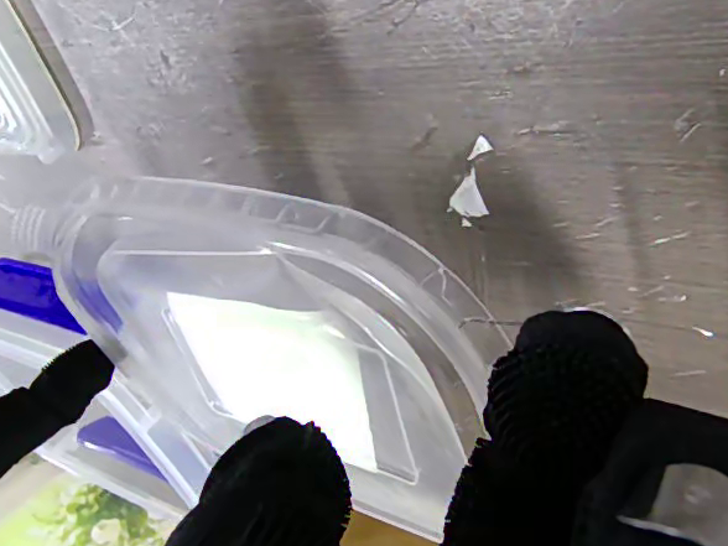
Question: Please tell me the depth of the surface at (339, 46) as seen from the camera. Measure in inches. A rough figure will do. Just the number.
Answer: 8

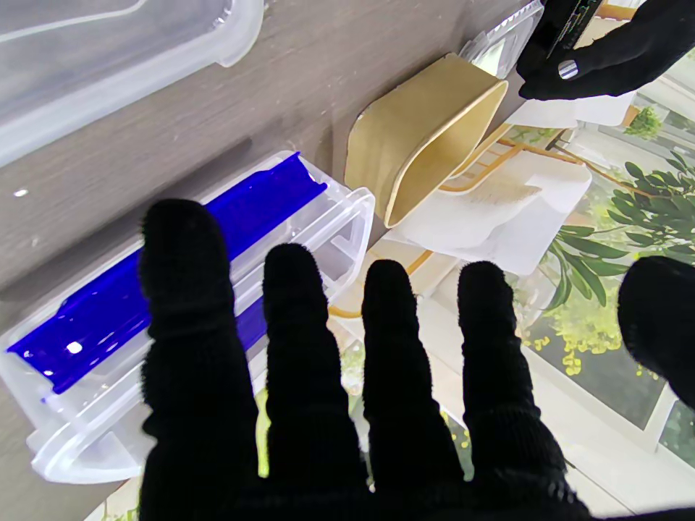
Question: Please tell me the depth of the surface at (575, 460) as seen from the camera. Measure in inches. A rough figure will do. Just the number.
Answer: 17

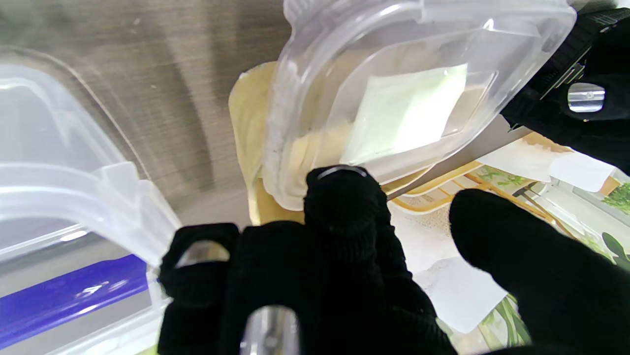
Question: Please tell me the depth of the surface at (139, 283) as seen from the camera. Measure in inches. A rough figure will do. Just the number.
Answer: 6

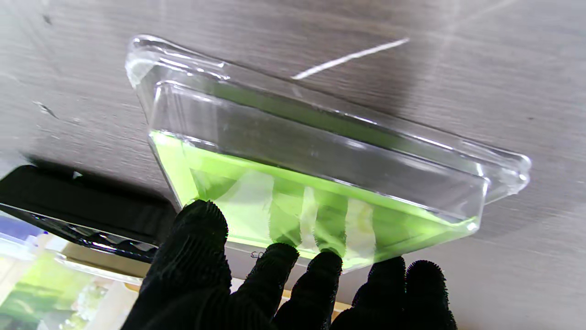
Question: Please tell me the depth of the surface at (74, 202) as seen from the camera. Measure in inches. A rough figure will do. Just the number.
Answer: 8

